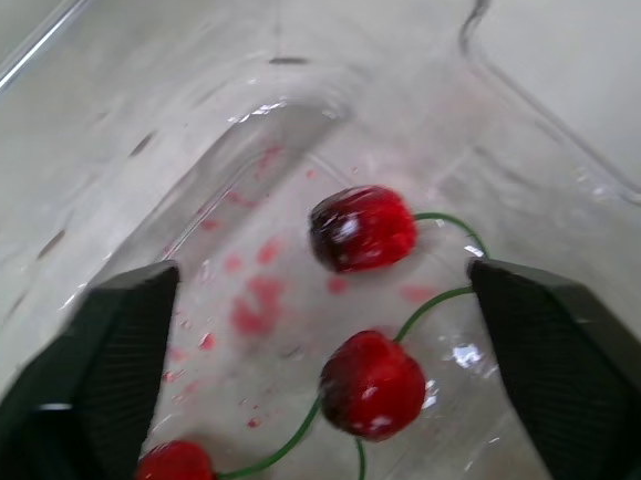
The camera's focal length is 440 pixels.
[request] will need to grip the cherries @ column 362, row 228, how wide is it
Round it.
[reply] 0.03 meters
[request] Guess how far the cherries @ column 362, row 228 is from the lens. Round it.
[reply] 0.12 meters
